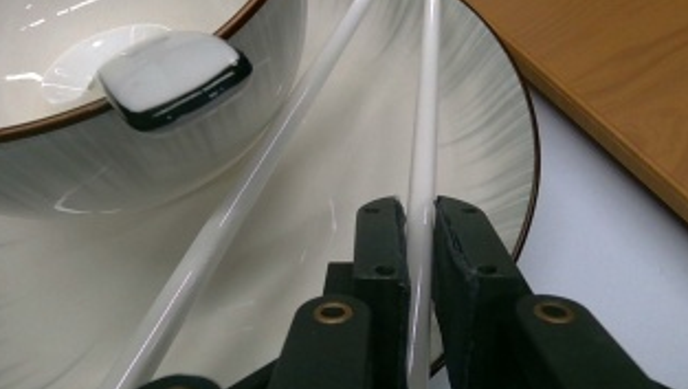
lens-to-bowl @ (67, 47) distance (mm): 150
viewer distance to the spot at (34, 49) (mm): 145
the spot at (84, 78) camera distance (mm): 149
